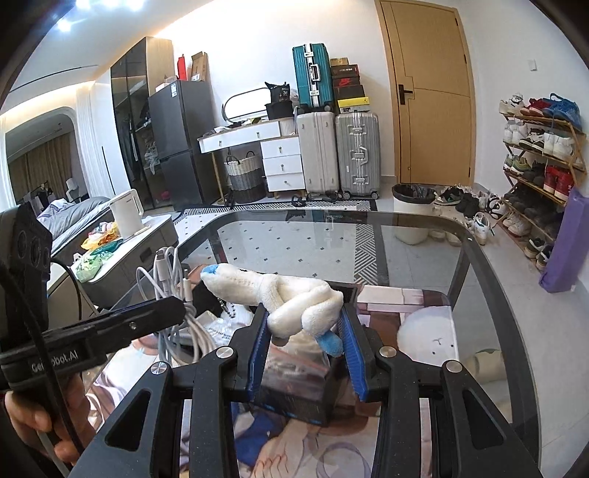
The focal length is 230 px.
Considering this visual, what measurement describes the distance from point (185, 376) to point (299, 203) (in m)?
1.882

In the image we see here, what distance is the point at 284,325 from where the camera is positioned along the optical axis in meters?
0.101

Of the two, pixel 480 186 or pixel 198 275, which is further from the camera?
pixel 480 186

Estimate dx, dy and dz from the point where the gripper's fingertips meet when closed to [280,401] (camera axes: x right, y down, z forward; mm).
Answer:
(-19, 71, 11)

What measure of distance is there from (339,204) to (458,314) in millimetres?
1580

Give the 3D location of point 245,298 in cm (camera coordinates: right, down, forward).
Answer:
(-3.5, 2.5, 12.7)

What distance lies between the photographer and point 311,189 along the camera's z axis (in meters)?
1.892

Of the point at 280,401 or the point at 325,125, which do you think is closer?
the point at 280,401

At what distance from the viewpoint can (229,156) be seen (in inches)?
85.81

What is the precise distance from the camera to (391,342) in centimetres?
22.9

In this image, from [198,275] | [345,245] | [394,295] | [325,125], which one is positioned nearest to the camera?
[394,295]

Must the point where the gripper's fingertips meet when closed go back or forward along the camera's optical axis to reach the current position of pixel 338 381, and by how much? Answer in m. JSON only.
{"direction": "forward", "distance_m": 0.023}

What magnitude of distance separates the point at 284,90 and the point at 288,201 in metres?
0.995

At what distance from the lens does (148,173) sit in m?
2.167

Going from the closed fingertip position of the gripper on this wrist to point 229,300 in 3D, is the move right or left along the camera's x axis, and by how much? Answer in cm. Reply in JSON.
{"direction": "left", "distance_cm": 4.8}

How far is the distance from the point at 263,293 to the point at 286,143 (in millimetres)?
1865

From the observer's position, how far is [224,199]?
7.362ft

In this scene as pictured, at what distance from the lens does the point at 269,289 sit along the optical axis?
0.119 m

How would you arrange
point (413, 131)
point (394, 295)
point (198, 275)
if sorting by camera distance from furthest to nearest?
point (413, 131)
point (198, 275)
point (394, 295)

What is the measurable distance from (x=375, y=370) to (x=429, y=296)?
25.6 cm

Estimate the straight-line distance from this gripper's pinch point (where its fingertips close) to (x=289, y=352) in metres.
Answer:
0.054

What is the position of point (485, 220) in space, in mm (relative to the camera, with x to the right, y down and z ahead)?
(1109, -213, 1064)

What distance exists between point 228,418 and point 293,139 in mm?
1917

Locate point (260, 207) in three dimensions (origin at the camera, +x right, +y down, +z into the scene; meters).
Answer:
(-0.401, -0.417, 1.939)

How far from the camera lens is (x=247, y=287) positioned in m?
0.127

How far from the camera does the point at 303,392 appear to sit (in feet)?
0.428

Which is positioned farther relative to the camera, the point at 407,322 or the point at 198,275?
the point at 198,275
